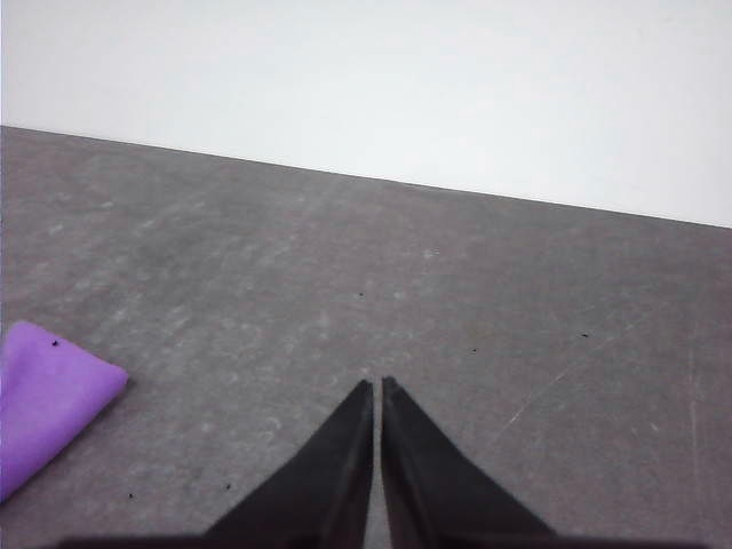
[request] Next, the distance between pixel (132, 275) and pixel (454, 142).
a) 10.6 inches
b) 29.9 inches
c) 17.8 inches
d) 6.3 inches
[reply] c
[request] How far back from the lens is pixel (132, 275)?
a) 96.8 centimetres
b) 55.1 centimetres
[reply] b
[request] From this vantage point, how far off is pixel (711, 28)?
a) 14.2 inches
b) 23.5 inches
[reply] b
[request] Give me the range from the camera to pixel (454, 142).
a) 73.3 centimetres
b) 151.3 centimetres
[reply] a
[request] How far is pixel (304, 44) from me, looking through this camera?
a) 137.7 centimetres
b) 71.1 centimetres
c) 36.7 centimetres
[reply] b
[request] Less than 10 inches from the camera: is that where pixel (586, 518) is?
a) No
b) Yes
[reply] a
